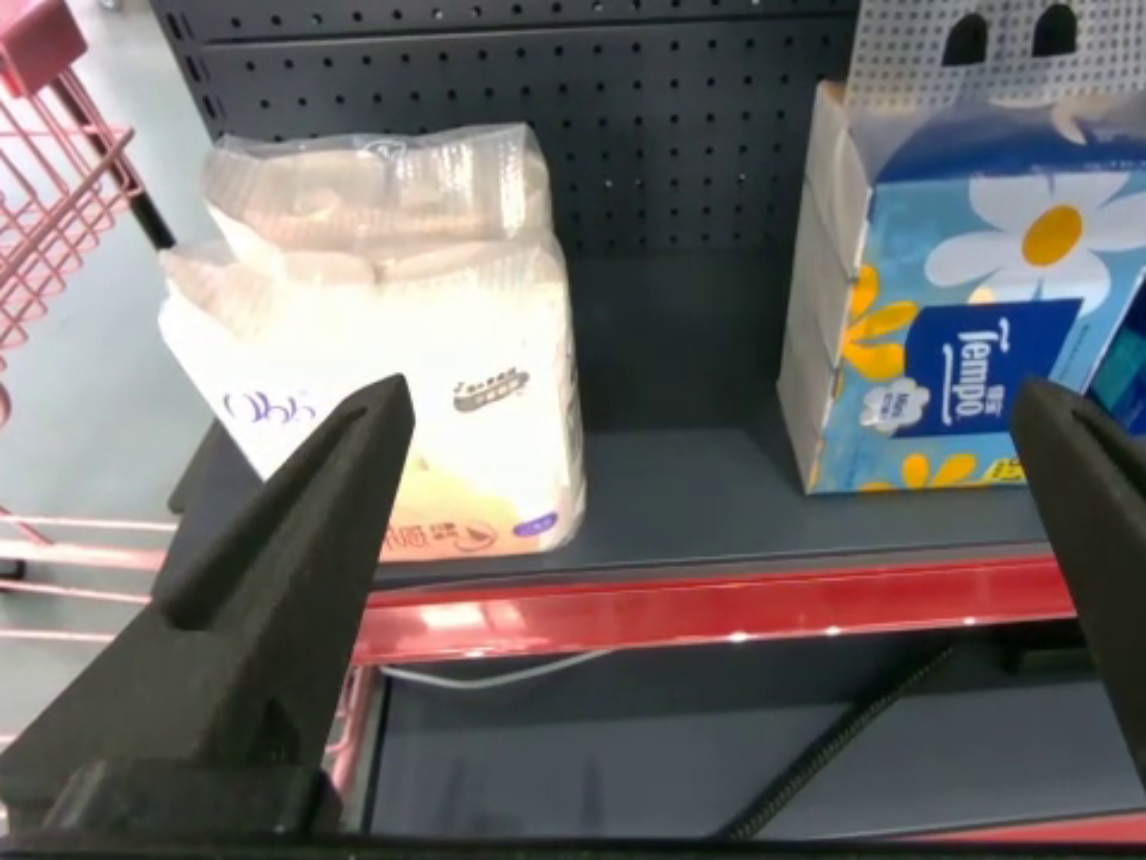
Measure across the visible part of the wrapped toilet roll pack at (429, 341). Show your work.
True span ≈ 15.5 cm
Opposite edges: (177, 358), (570, 332)
Span in the image = √((570 - 177)² + (358 - 332)²) = 394 px
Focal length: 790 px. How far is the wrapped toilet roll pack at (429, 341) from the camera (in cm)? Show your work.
Distance = focal length · true span / span in the image = 790 · 15.5 / 394 = 31.1 cm
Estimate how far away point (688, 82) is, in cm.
48.0
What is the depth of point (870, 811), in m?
0.641
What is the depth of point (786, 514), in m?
0.411
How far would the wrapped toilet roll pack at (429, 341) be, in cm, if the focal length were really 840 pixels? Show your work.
Distance = focal length · true span / span in the image = 840 · 15.5 / 394 = 33.0 cm
